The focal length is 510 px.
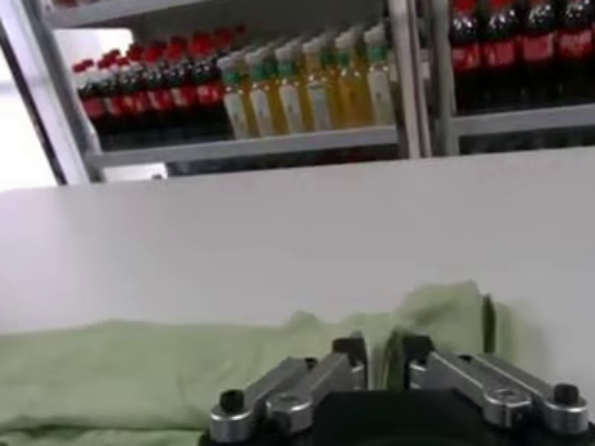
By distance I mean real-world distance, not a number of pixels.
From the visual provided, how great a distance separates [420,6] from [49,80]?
1804 millimetres

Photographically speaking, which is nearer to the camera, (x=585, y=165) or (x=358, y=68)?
(x=585, y=165)

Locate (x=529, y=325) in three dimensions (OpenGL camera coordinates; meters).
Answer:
(0.154, -0.068, -0.319)

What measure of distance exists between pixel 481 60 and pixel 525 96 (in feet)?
0.38

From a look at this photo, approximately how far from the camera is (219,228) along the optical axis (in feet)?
1.95

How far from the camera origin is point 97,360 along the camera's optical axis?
36.8 centimetres

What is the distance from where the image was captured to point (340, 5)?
136.3cm

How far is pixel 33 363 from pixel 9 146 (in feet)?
8.25

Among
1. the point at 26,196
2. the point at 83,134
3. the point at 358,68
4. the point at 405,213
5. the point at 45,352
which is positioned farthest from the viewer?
the point at 83,134

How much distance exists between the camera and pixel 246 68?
126.2 centimetres

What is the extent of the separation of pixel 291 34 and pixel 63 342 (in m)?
1.21

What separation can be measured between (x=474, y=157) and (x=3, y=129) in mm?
2491

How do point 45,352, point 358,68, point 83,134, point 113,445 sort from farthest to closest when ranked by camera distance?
point 83,134
point 358,68
point 45,352
point 113,445

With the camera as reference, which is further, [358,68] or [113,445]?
[358,68]

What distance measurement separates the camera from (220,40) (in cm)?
134.2

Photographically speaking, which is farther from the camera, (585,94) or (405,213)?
(585,94)

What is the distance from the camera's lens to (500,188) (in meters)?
0.52

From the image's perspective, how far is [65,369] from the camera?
14.37 inches

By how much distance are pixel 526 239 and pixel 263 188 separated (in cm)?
36.7

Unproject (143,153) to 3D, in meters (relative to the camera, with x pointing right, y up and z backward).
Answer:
(-0.398, 0.184, -1.423)

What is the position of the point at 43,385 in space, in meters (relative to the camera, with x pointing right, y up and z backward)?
(-0.161, -0.105, -0.350)

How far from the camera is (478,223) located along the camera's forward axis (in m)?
0.46

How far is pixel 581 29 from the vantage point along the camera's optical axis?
909 mm
